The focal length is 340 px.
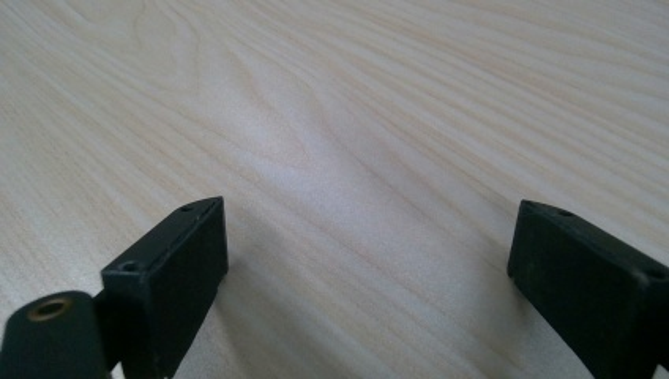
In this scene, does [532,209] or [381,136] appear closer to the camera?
[532,209]

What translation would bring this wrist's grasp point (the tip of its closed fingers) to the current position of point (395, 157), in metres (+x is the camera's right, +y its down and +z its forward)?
(0.013, -0.018, 0.009)

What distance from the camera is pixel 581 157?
12.1 cm

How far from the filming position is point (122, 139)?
0.12 meters

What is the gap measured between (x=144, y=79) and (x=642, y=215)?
7.36 inches

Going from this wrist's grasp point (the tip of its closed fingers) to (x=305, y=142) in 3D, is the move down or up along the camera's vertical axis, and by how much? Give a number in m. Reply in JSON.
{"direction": "up", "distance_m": 0.023}

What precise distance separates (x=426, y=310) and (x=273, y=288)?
0.145 ft

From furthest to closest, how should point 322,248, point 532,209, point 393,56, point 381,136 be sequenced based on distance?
1. point 393,56
2. point 381,136
3. point 322,248
4. point 532,209

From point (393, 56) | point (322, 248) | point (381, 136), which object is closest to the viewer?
point (322, 248)

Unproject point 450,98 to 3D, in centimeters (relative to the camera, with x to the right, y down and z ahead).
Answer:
(4.6, -3.6, 13.4)

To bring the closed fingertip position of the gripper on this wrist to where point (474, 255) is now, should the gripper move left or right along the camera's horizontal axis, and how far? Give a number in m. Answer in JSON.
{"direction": "right", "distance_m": 0.034}

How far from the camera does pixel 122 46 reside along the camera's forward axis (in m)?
0.15

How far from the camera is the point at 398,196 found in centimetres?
11.4

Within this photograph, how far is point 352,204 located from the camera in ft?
0.37

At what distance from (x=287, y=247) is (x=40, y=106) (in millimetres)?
115

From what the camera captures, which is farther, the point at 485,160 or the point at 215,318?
the point at 485,160

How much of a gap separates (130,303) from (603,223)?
13.1 centimetres

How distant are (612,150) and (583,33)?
0.06m

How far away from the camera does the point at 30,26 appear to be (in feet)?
0.51

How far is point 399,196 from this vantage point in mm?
114

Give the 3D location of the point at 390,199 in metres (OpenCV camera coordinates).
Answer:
(0.019, 0.003, 0.113)

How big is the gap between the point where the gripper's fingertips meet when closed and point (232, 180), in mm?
44

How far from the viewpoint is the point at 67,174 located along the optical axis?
0.387 ft

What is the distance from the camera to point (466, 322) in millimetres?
95

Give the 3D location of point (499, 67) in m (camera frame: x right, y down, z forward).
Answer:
(0.069, -0.051, 0.143)

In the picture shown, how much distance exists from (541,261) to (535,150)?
0.06 m

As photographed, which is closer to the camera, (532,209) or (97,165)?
(532,209)
